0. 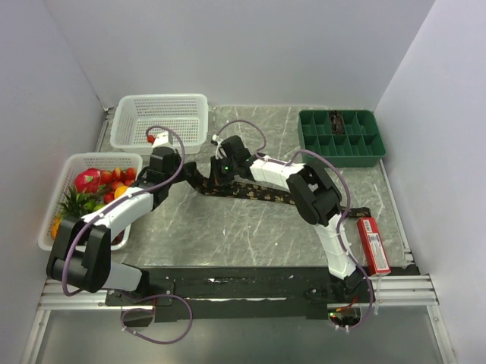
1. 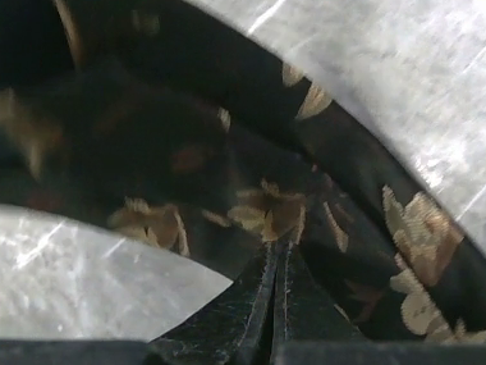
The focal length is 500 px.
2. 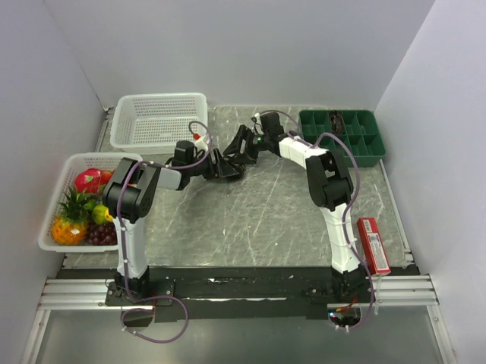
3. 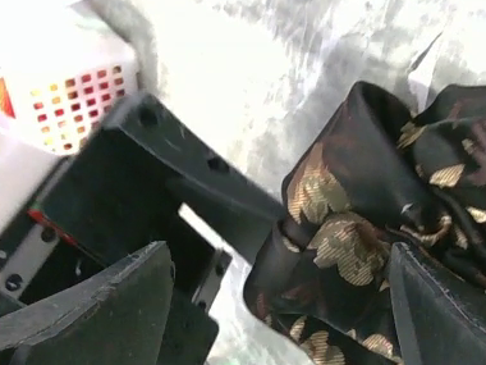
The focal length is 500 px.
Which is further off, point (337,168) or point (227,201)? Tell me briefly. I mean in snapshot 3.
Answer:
It would be point (227,201).
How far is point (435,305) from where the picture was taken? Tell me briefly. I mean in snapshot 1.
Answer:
The depth is 137 mm.
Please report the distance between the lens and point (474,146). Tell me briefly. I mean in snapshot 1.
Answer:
It's 128 mm away.
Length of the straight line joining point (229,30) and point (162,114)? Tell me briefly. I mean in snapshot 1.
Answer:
36 mm or so.
